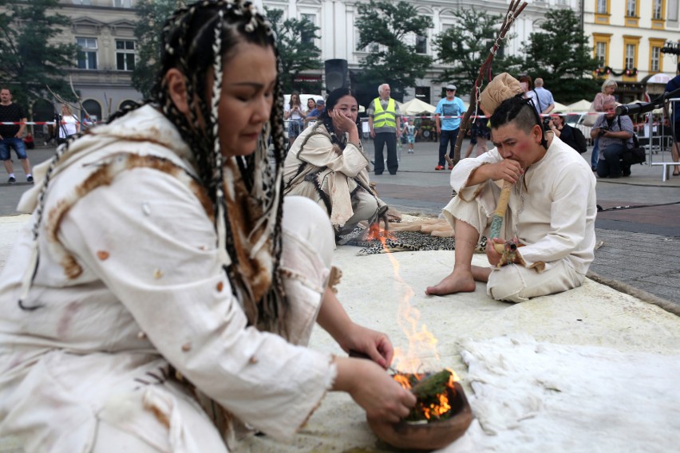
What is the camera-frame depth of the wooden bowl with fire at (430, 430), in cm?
182.8
